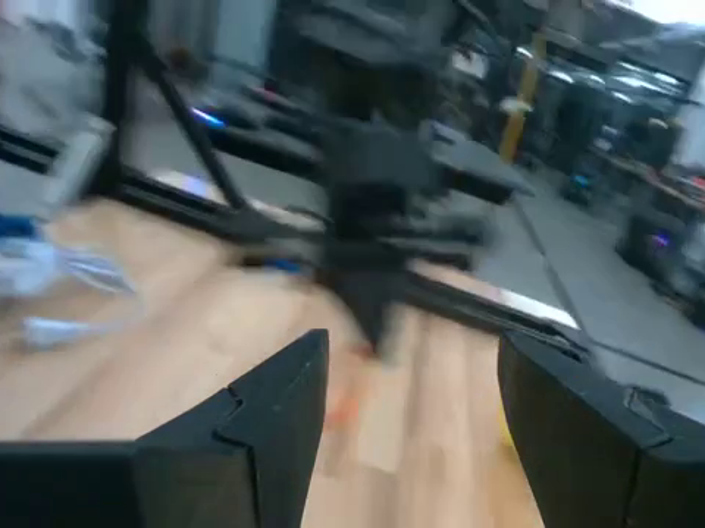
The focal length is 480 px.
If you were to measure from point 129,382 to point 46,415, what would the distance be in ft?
0.213

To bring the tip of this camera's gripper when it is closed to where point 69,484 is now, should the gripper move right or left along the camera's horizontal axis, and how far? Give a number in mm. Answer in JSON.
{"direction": "left", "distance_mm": 37}

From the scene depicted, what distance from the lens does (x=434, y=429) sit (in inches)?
18.42

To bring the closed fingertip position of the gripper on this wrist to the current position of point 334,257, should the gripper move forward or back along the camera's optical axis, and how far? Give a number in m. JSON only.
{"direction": "forward", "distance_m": 0.198}

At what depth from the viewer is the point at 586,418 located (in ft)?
0.224

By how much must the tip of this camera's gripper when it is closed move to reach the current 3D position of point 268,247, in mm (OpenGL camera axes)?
(-71, 30, -207)

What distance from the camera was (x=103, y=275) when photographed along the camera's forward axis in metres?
0.515

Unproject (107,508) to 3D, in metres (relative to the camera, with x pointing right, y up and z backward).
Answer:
(-0.018, -0.018, -0.035)

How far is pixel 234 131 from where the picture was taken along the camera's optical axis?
986 mm

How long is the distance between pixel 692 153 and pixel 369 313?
561.1 centimetres

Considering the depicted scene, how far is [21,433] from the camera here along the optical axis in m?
0.341

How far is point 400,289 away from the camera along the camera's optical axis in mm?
311

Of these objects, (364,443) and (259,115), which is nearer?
(364,443)

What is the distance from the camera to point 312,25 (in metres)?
0.281

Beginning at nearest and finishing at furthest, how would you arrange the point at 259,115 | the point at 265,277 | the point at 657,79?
1. the point at 265,277
2. the point at 259,115
3. the point at 657,79

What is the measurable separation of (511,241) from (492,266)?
79.3 centimetres

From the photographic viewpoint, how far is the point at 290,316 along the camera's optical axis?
0.568 m

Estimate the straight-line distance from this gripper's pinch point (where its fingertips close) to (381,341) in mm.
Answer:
195

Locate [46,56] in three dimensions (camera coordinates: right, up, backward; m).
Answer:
(-2.119, 1.443, -3.400)

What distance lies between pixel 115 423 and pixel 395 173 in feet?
0.932

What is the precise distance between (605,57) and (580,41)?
0.304m

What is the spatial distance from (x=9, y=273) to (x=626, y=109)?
565.3cm

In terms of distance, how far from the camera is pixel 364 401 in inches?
18.72

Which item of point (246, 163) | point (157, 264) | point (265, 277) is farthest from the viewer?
point (246, 163)

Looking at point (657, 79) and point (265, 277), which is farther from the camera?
point (657, 79)

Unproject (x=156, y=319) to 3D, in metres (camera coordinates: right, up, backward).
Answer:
(-0.197, -0.056, -0.491)

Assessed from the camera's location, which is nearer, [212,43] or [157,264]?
[157,264]
